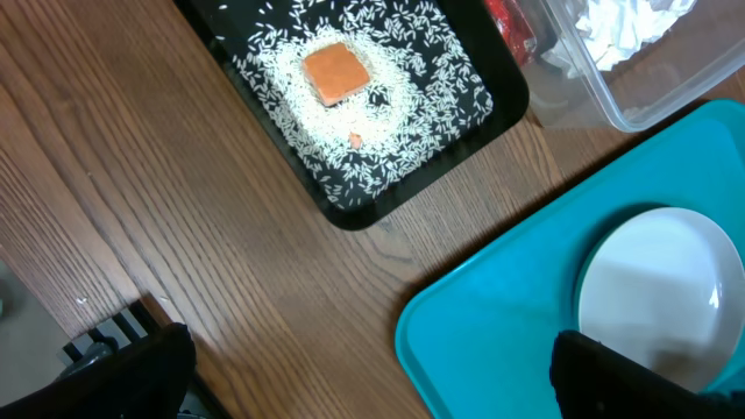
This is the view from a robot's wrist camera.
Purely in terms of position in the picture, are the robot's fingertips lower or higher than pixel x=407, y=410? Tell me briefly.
The robot's fingertips are higher in the picture.
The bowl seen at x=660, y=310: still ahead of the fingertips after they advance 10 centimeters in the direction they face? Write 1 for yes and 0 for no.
1
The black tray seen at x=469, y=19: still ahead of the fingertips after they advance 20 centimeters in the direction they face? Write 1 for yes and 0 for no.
1
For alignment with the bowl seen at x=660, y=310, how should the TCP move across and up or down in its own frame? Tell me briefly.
It's 289 millimeters right and 184 millimeters down.
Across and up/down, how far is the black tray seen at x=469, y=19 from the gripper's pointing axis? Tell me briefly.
Shift 76 millimeters right and 78 millimeters up.
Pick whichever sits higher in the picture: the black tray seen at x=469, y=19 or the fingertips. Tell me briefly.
In the picture, the black tray seen at x=469, y=19 appears higher than the fingertips.
